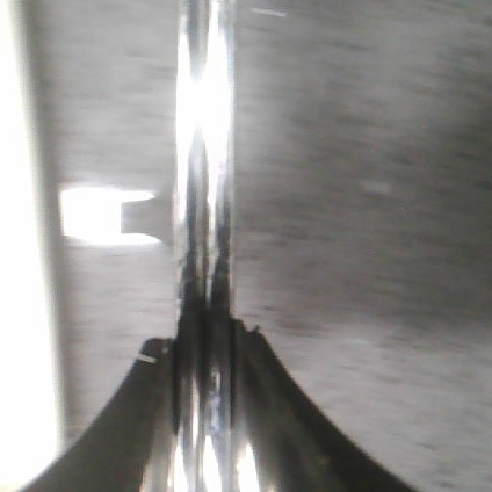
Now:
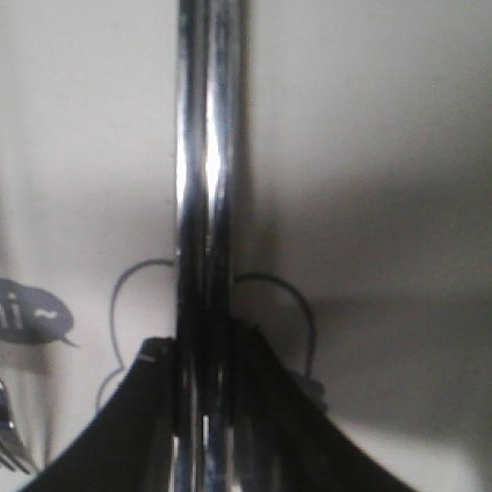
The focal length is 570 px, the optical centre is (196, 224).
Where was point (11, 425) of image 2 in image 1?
out of view
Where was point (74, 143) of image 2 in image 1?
out of view
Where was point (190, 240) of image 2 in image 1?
moved
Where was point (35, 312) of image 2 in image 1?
out of view
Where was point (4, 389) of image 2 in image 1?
out of view
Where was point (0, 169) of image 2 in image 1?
out of view
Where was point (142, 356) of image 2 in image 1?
on the gripper
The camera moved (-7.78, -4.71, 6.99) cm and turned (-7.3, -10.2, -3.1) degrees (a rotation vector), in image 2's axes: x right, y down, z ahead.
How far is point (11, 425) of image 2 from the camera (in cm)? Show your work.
In image 1: out of view, so can't triangulate
Depth ≈ 13.7 cm
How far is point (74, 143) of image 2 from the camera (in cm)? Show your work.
In image 1: out of view, so can't triangulate
Depth ≈ 12.4 cm
